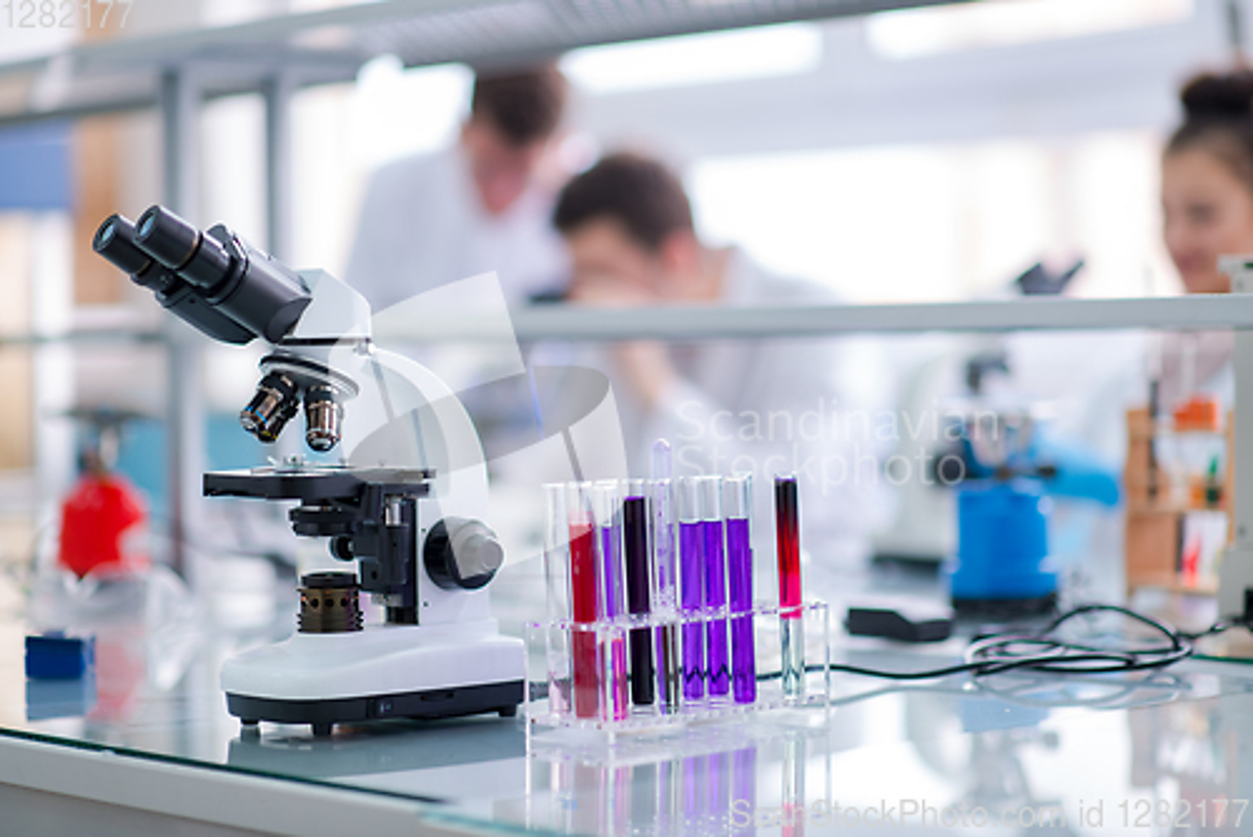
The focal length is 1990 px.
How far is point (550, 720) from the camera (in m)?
1.27
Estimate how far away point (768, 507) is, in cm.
131.6
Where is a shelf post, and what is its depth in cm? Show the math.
Location: (176, 332)
Edges: (181, 66), (191, 582)
Size in pixels = √((191 − 181)² + (582 − 66)²) = 516 px
True size ≈ 51.0 cm
Distance from the camera = focal length × true size / size in pixels = 1990 × 51.0 / 516 = 196.7 cm
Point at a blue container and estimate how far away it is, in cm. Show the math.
Location: (1003, 545)
Edges: (1001, 600), (1006, 484)
Size in pixels = √((1006 − 1001)² + (600 − 484)²) = 116 px
True size ≈ 10.0 cm
Distance from the camera = focal length × true size / size in pixels = 1990 × 10.0 / 116 = 171.6 cm
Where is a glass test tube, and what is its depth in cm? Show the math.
Location: (612, 590)
Edges: (605, 482), (620, 720)
Size in pixels = √((620 − 605)² + (720 − 482)²) = 238 px
True size ≈ 15.2 cm
Distance from the camera = focal length × true size / size in pixels = 1990 × 15.2 / 238 = 127.1 cm
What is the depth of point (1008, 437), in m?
1.75
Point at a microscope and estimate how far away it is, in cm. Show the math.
Location: (349, 497)
Edges: (224, 226), (444, 712)
Size in pixels = √((444 − 224)² + (712 − 226)²) = 533 px
True size ≈ 35.4 cm
Distance from the camera = focal length × true size / size in pixels = 1990 × 35.4 / 533 = 132.2 cm
